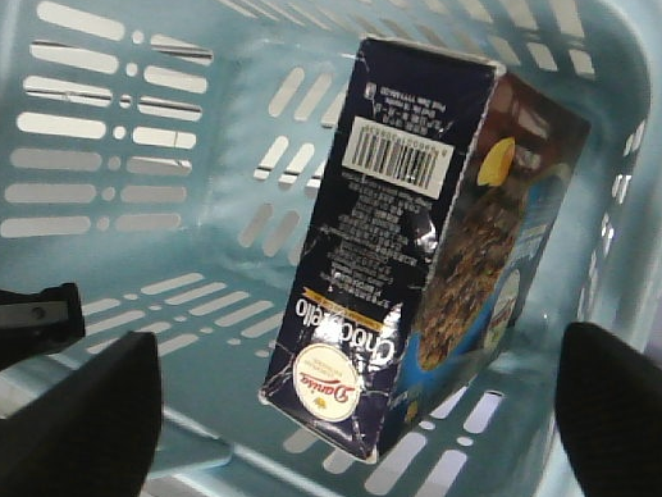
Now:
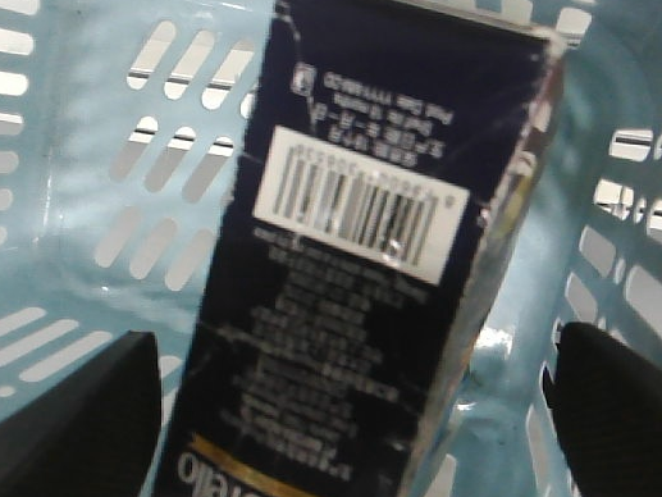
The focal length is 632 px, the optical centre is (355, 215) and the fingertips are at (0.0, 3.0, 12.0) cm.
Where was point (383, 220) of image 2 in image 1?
[410, 164]
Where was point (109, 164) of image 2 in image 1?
[253, 171]
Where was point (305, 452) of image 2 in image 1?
[364, 293]
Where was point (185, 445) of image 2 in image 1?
[300, 294]
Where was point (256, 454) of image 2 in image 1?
[338, 295]
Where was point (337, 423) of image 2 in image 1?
[382, 277]
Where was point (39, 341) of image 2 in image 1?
[200, 293]
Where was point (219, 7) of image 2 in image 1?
[336, 56]
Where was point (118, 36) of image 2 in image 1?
[264, 79]
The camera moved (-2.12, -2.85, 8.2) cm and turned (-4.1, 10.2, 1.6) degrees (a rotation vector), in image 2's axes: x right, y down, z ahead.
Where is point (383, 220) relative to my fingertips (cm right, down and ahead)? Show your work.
In image 1: (410, 164)
Lens distortion: small
With the camera's turn undone = (410, 164) rotated by (4.1, -10.2, -1.6) degrees = (295, 118)
Shift in y = 118 - 220 = -102 px
Pixels from centre = 118 - 215 = -97 px
Depth = (focal length × move down - pixels from centre × move ahead) / shift = (632 × (-2.85) - (-97) × 8.2) / (-102) = (-1801.2 - (-795.4)) / (-102) = -1005.8 / (-102) = 9.9 cm
Right of the camera = (x - centre x) × depth / focal length = (383 - 355) × 9.9 / 632 = 0.4 cm
Down from the camera = (y - centre y) × depth / focal length = (220 - 215) × 9.9 / 632 = 0.1 cm
From the fingertips = (right, down, depth) - fingertips = (0.4, 0.1, 9.9) - (0.0, 3.0, 12.0) = (0.4, -2.9, -2.1) cm
Between the fingers? no
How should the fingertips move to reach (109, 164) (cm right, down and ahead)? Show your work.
In image 1: (253, 171)
Lens distortion: small
With the camera's turn undone = (253, 171) rotated by (4.1, -10.2, -1.6) degrees = (130, 127)
Shift in y = 127 - 164 = -37 px
Pixels from centre = 127 - 215 = -88 px
Depth = (focal length × move down - pixels from centre × move ahead) / shift = (632 × (-2.85) - (-88) × 8.2) / (-37) = (-1801.2 - (-721.6)) / (-37) = -1079.6 / (-37) = 29.2 cm
Right of the camera = (x - centre x) × depth / focal length = (109 - 355) × 29.2 / 632 = -11.4 cm
Down from the camera = (y - centre y) × depth / focal length = (164 - 215) × 29.2 / 632 = -2.4 cm
From the fingertips = (right, down, depth) - fingertips = (-11.4, -2.4, 29.2) - (0.0, 3.0, 12.0) = (-11.4, -5.4, 17.2) cm
Between the fingers? no
